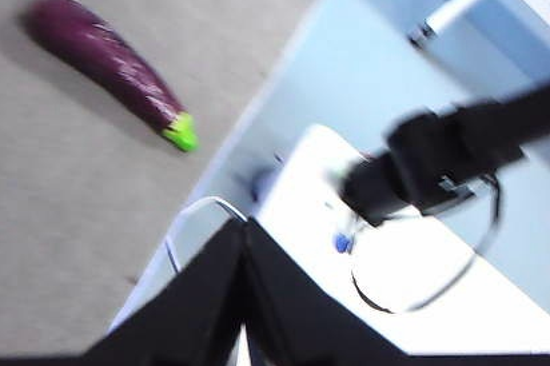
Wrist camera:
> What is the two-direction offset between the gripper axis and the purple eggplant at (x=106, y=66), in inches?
4.3 inches to the left; 2.4 inches down
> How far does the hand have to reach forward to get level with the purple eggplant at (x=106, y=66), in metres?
Approximately 0.363 metres
